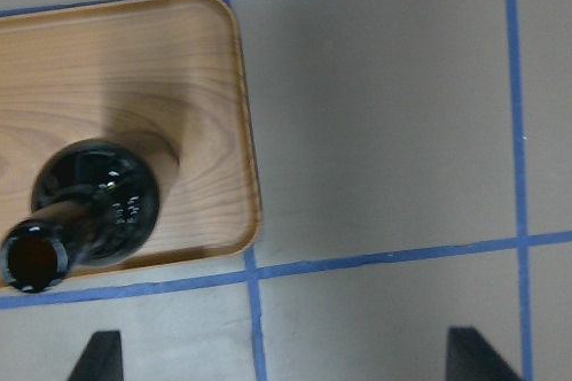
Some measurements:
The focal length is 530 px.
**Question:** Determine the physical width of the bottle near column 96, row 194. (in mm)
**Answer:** Approx. 77 mm

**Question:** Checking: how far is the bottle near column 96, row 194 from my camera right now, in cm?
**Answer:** Approx. 31.7 cm

